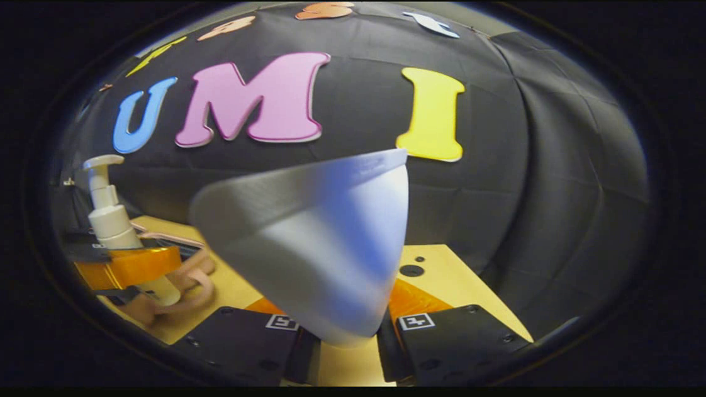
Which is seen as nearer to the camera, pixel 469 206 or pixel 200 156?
pixel 200 156

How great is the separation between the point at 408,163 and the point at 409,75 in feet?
0.792

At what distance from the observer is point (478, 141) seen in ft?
1.237

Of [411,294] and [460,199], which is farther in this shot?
[460,199]

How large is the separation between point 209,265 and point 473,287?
0.502 meters

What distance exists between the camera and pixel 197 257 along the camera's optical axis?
0.741ft

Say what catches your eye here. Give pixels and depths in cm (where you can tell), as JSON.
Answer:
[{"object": "wooden table", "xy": [441, 270], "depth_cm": 34.0}, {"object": "white squeeze tube", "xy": [321, 251]}, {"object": "pump bottle", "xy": [109, 210]}]

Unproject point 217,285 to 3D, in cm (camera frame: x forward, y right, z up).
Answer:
(23.0, -23.8, -16.9)

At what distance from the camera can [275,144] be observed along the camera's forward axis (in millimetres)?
359

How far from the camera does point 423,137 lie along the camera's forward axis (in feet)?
1.219

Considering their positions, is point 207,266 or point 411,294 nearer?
point 411,294

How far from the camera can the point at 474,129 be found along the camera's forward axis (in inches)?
14.33

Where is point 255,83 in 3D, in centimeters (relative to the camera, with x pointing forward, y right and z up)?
(29.3, -21.1, 29.5)

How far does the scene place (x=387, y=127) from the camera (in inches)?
14.21

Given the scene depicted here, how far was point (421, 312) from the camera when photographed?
2.99 inches

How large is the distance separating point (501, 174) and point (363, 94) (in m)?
0.445

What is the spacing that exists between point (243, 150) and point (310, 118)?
168mm

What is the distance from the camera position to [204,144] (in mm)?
334
